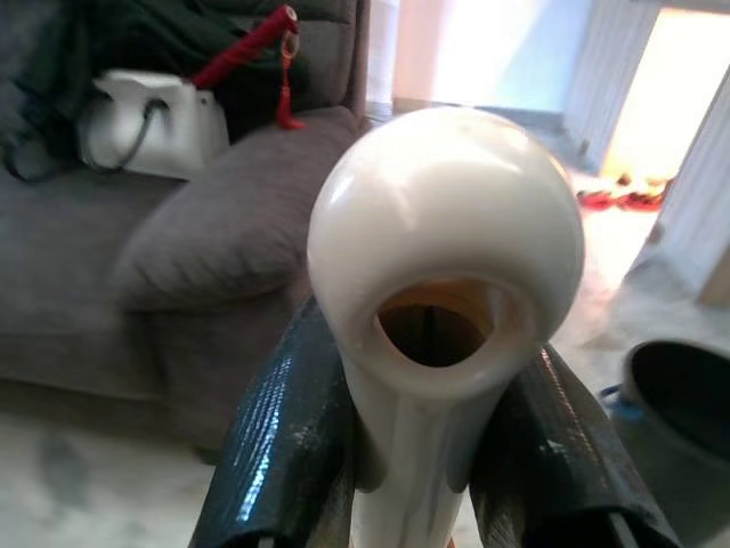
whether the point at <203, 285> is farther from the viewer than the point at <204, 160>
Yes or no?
no
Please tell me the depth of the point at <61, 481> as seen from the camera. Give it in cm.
84.5
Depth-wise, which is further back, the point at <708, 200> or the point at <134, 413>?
point at <708, 200>
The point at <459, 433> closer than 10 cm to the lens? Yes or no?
yes
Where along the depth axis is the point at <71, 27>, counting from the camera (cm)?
84.1
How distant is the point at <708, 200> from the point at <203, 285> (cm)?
156.1
